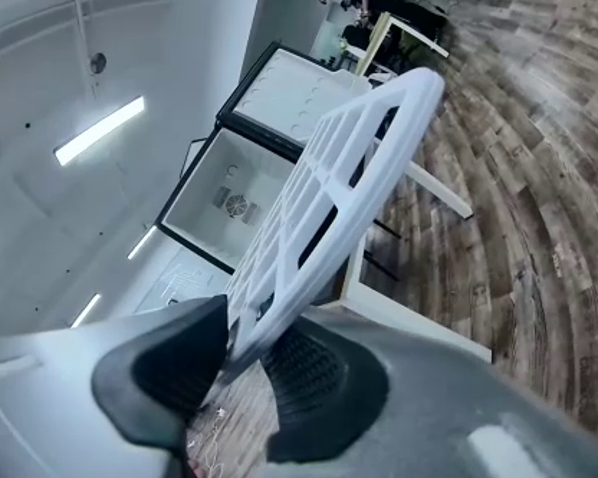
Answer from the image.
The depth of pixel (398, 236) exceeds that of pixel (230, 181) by 0.79m.
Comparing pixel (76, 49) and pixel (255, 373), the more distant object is pixel (255, 373).
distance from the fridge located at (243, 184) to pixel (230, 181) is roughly 0.05m
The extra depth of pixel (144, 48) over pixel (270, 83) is 1.11m.
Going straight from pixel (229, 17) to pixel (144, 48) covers 1.29m.
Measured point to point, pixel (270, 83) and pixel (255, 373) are 3.06m apart.
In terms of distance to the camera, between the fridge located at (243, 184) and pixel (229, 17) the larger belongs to pixel (229, 17).
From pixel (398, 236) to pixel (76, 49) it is 3.55m.
